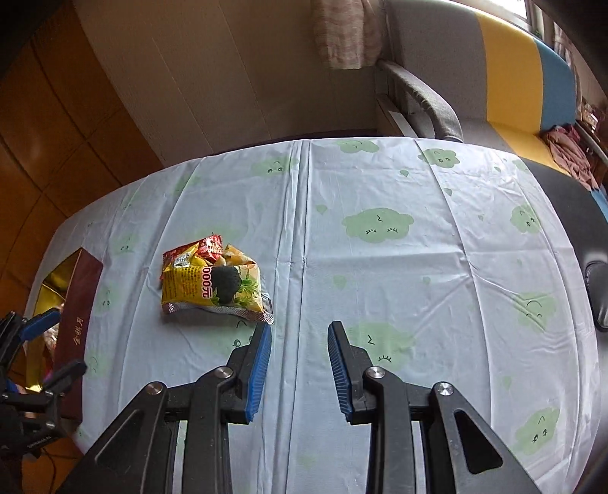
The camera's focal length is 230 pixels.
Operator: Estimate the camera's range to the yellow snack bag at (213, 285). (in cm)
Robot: About 19 cm.
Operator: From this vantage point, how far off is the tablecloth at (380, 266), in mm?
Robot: About 198 mm.
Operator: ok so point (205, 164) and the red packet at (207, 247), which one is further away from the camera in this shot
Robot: Point (205, 164).
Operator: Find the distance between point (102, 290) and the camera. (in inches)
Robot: About 10 in.
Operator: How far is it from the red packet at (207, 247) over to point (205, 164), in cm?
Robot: About 20 cm.
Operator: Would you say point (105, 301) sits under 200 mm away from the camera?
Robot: Nope.
